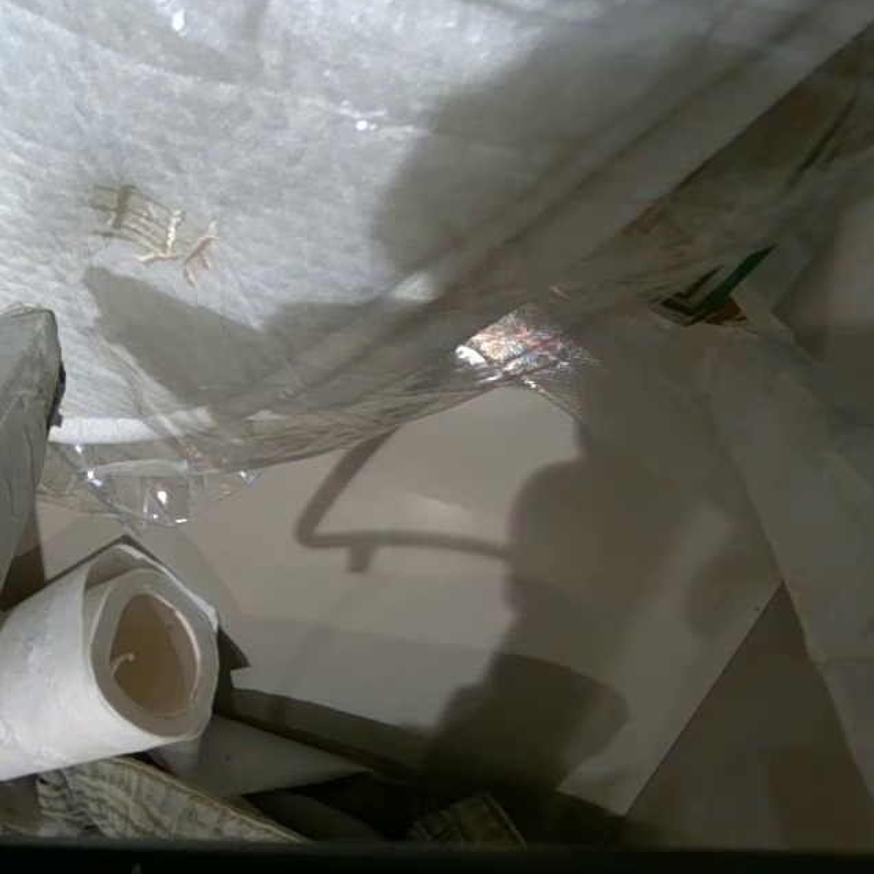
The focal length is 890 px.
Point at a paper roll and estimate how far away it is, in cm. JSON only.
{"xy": [103, 677], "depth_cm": 28.8}
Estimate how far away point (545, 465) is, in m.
0.240
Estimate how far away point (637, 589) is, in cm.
25.5
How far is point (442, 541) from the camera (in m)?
0.269
